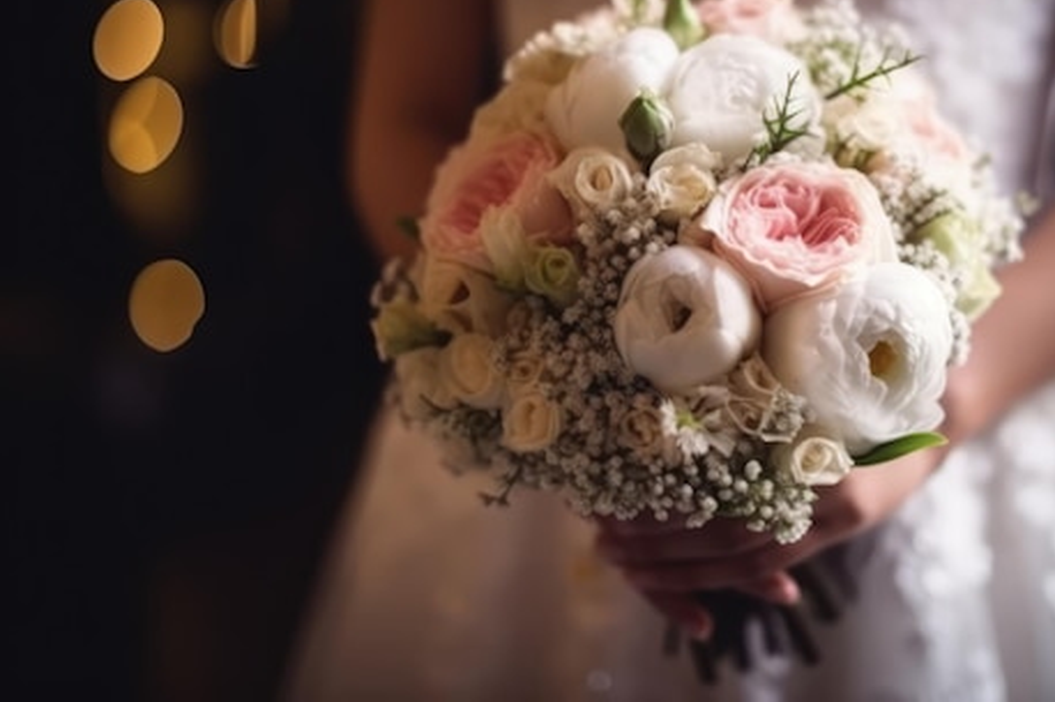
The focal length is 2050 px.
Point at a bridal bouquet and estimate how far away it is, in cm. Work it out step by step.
Location: (694, 261)
Edges: (395, 371), (980, 155)
Size in pixels = sqrt((980 - 395)**2 + (371 - 155)**2) = 624 px
Physical size ~ 25.0 cm
Distance from the camera = focal length * physical size / size in pixels = 2050 * 25.0 / 624 = 82.1 cm
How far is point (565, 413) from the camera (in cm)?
81.7
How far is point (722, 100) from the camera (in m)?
0.83
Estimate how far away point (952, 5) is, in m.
1.07
